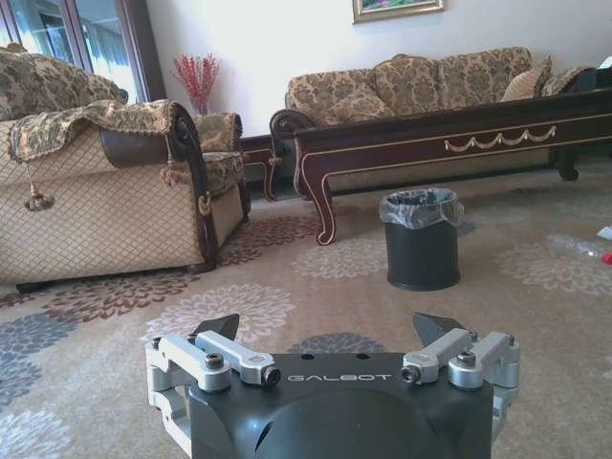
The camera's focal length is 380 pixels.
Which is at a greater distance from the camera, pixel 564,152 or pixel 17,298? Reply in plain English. Pixel 564,152.
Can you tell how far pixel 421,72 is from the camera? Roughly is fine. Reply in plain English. I'd estimate 3.2 meters.
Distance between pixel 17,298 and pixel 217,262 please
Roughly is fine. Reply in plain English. I'd say 0.8 meters.
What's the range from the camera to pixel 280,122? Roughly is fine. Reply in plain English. I'd estimate 2.7 meters.
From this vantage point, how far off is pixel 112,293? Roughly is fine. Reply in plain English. Looks like 1.5 meters.
